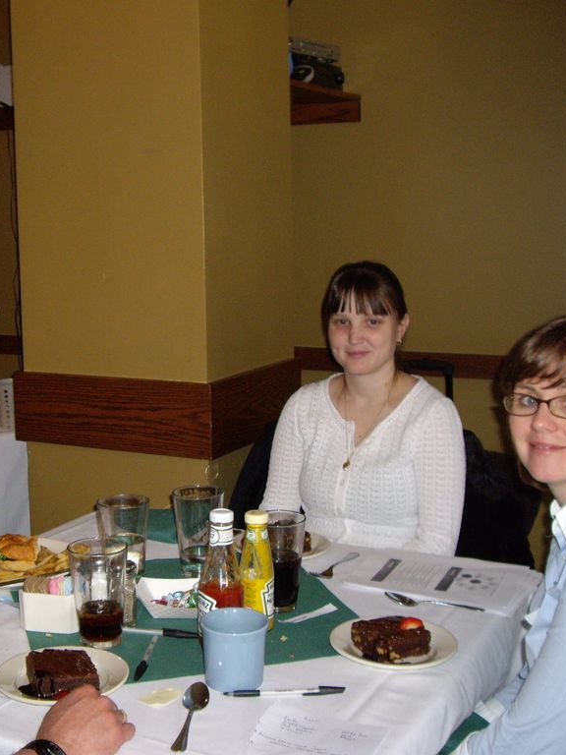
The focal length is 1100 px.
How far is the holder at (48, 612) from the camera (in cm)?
169.4
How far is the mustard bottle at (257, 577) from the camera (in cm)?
167.3
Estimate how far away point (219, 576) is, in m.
1.58
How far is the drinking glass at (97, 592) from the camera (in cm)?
164.7
